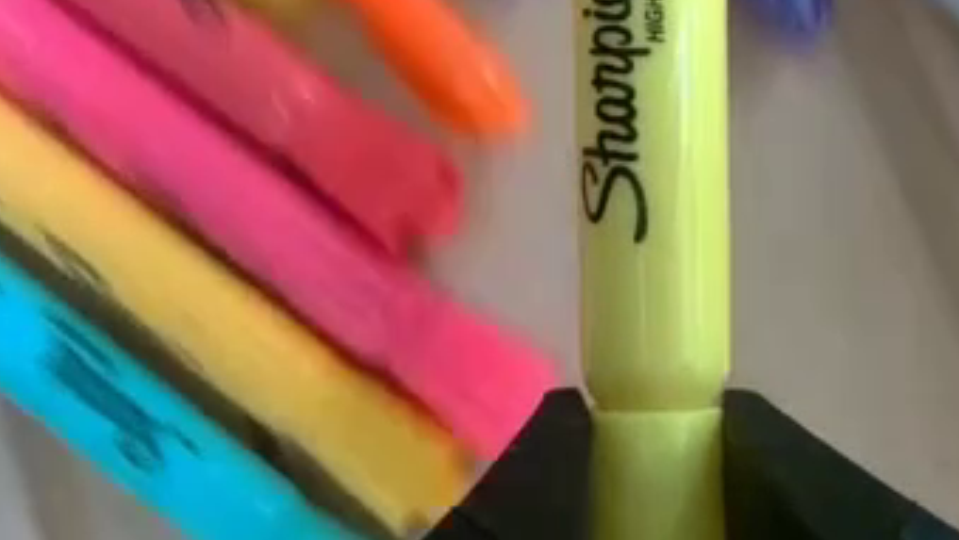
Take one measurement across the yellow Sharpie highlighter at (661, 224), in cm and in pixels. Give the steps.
Actual span ≈ 1.5 cm
Edges: (582, 226), (729, 224)
Span in the image = √((729 − 582)² + (226 − 224)²) = 147 px
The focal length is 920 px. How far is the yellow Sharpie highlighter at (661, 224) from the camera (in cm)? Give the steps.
Depth = focal length × actual span / span in the image = 920 × 1.5 / 147 = 9.4 cm
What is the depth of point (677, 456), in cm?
9.4
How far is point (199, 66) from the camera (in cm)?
14.9
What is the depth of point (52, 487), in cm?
16.2
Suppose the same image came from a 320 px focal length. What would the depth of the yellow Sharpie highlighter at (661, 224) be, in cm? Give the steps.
Depth = focal length × actual span / span in the image = 320 × 1.5 / 147 = 3.3 cm
